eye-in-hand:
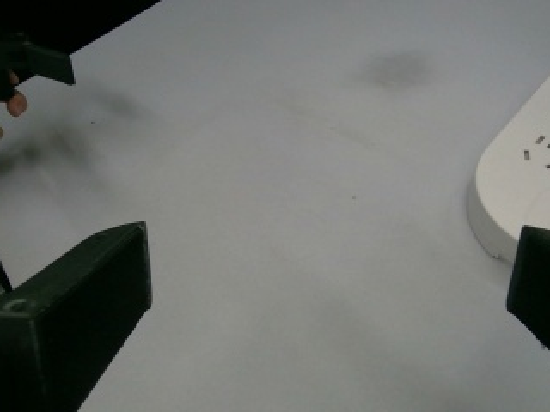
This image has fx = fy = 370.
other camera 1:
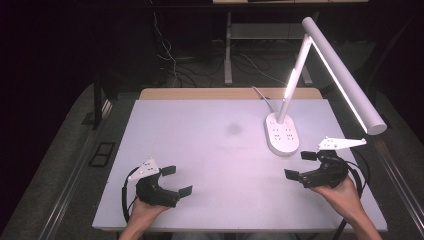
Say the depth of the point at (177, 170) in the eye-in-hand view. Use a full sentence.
The distance between the lens and the point at (177, 170) in the eye-in-hand view is 0.319 m.

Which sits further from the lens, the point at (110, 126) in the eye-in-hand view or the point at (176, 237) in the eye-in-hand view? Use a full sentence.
Of the point at (176, 237) in the eye-in-hand view and the point at (110, 126) in the eye-in-hand view, the camera is farther from the point at (110, 126) in the eye-in-hand view.

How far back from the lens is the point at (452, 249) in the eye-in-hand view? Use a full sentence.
The camera sees the point at (452, 249) in the eye-in-hand view at a depth of 0.211 m.

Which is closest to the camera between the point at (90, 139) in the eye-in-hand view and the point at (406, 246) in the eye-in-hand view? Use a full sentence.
Comparing the point at (90, 139) in the eye-in-hand view and the point at (406, 246) in the eye-in-hand view, the smaller distance from the camera belongs to the point at (406, 246) in the eye-in-hand view.

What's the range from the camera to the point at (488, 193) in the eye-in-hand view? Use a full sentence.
The point at (488, 193) in the eye-in-hand view lies at roughly 0.193 m from the camera.

